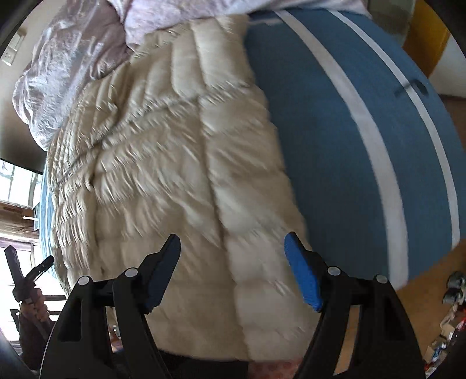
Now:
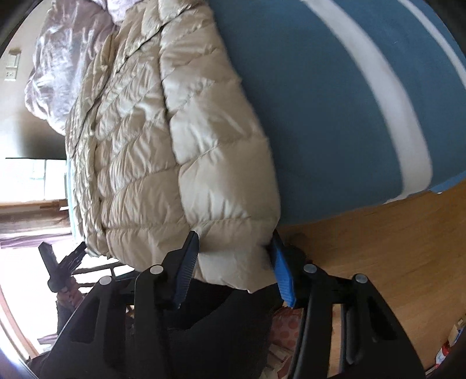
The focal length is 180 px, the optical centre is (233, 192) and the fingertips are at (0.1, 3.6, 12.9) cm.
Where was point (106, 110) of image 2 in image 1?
[113, 170]
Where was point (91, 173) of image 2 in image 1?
[90, 237]
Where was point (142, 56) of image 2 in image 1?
[174, 125]
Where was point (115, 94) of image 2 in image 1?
[129, 157]
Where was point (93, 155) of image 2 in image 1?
[92, 220]
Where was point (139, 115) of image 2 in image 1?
[176, 215]
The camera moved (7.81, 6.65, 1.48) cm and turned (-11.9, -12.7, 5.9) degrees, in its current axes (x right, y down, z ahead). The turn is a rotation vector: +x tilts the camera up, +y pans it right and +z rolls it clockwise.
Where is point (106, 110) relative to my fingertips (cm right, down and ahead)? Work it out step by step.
Same point in image 1: (113, 170)
Lens distortion: too large to triangulate
Depth by eye ≈ 19.8 cm
Right of the camera ≈ -18.9 cm
Down from the camera ≈ -12.1 cm
From the fingertips = (right, down, depth) - fingertips = (-18.9, -12.1, 19.8) - (0.1, 3.6, 12.9) = (-19.0, -15.7, 6.9) cm
Is that point where the fingertips would close? no
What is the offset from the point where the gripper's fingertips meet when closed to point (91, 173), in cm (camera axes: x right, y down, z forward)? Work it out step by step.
Same point in image 1: (90, 237)
Lens distortion: too large to triangulate
Depth by eye ≈ 21.4 cm
Right of the camera ≈ -21.8 cm
Down from the camera ≈ -2.9 cm
From the fingertips = (right, down, depth) - fingertips = (-21.8, -2.9, 21.4) - (0.1, 3.6, 12.9) = (-21.9, -6.5, 8.5) cm
Is that point where the fingertips would close? no
